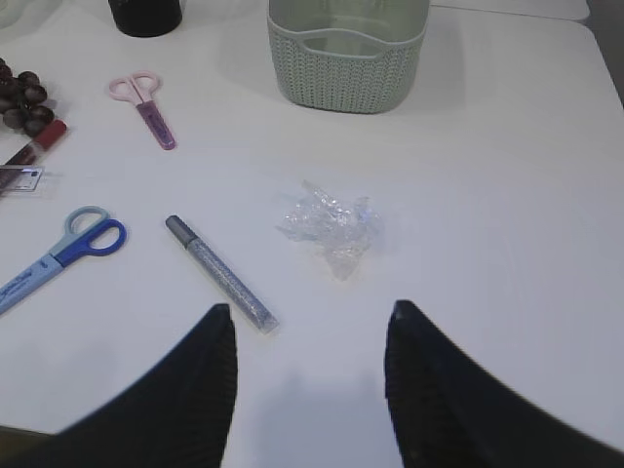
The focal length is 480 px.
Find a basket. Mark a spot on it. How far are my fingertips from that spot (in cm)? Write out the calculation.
Where the fingertips would meet: pixel (308, 316), depth ≈ 12.1 cm
Basket: pixel (345, 54), depth ≈ 46.0 cm
Forward = object depth - fingertip depth = 46.0 - 12.1 = 33.9 cm
Right of the fingertips ≈ 3.2 cm
Down from the fingertips ≈ -18.1 cm
Straight-line distance = √(forward² + right² + down²) = √(33.9² + 3.2² + (-18.1)²) = 38.6 cm
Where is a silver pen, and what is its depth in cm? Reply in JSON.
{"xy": [250, 304], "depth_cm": 35.3}
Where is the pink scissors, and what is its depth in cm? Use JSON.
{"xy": [127, 88], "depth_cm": 51.2}
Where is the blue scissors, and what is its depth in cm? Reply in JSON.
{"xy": [74, 246], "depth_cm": 38.4}
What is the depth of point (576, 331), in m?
0.36
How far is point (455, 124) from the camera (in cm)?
49.6
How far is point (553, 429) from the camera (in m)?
0.07
